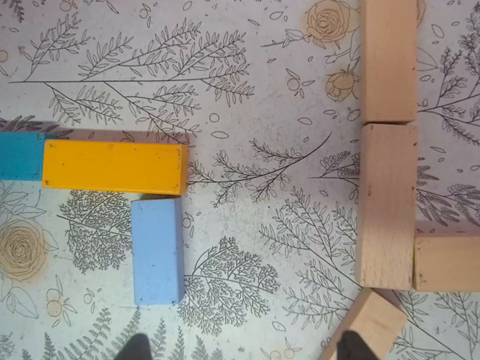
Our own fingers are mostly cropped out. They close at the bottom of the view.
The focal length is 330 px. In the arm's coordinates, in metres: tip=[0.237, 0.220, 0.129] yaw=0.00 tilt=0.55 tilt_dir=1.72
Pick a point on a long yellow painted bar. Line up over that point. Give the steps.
Long yellow painted bar: at (114, 167)
Going straight down, the gripper lands at: (260, 267)
Error right in the picture ≈ -0.093 m
Error up in the picture ≈ 0.058 m
Picture right, in the arm's axes = (cos(yaw), sin(yaw)) = (cos(0.00), sin(0.00)) = (1.000, 0.000)
Picture up, in the arm's axes = (-sin(yaw), cos(yaw)) = (0.000, 1.000)
Move = error right * picture right + error up * picture up = -0.093 * (1.000, 0.000) + 0.058 * (0.000, 1.000) = (-0.093, 0.058) m
Goal = tip + move = (0.237, 0.220) + (-0.093, 0.058) = (0.144, 0.278) m
Distance to move = sqrt((-0.093)^2 + 0.058^2) = 0.110 m
Lined up before the move (within 0.02 m)? 0.110 >= 0.02, so no
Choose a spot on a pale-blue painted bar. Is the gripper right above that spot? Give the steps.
Pale-blue painted bar: at (158, 249)
Going straight down, the gripper lands at: (260, 267)
Error right in the picture ≈ -0.064 m
Error up in the picture ≈ 0.010 m
Picture right, in the arm's axes = (cos(yaw), sin(yaw)) = (cos(0.00), sin(0.00)) = (1.000, 0.000)
Picture up, in the arm's axes = (-sin(yaw), cos(yaw)) = (0.000, 1.000)
Move = error right * picture right + error up * picture up = -0.064 * (1.000, 0.000) + 0.010 * (0.000, 1.000) = (-0.064, 0.010) m
Goal = tip + move = (0.237, 0.220) + (-0.064, 0.010) = (0.173, 0.230) m
Distance to move = sqrt((-0.064)^2 + 0.010^2) = 0.065 m
Lined up (within 0.02 m)? 0.065 >= 0.02, so no
